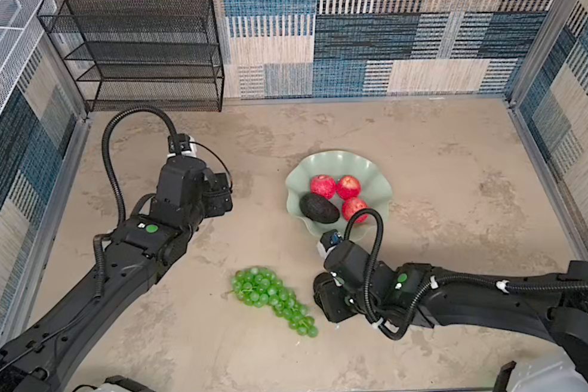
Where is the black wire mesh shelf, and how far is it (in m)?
(127, 43), 1.121 m
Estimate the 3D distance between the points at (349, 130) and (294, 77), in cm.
20.7
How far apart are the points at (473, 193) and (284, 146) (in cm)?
45.8
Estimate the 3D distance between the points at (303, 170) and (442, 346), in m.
0.440
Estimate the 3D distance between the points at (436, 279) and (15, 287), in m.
0.857
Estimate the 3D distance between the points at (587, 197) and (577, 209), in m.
0.049
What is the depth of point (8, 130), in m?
0.951
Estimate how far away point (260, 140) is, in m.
1.147
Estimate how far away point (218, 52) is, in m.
1.100
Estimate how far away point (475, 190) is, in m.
1.041
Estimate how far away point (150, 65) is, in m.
1.173
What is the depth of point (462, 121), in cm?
120.0
